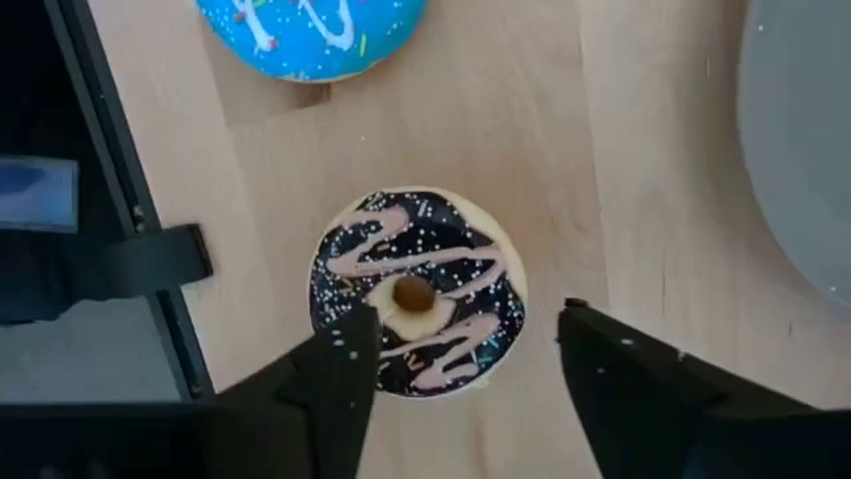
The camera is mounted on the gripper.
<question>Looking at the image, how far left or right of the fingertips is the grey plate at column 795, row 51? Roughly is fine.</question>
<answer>Close to 0.11 m to the right.</answer>
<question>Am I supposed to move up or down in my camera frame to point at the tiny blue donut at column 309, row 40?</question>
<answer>Shift up, then it points at the tiny blue donut at column 309, row 40.</answer>
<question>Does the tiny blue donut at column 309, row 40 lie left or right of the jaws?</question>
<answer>The answer is left.</answer>
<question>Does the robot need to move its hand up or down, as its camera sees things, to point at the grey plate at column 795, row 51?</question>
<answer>Go up to aim at the grey plate at column 795, row 51.</answer>
